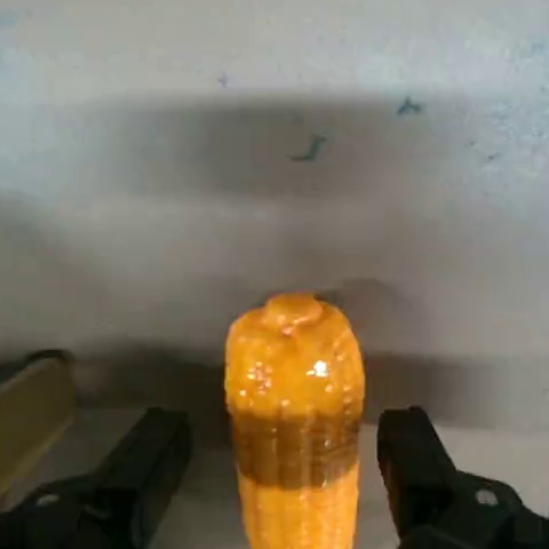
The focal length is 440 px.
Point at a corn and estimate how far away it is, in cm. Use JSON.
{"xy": [294, 412], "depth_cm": 12.9}
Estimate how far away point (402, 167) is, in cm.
14.7
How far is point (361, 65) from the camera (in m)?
0.14
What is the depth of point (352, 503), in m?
0.16
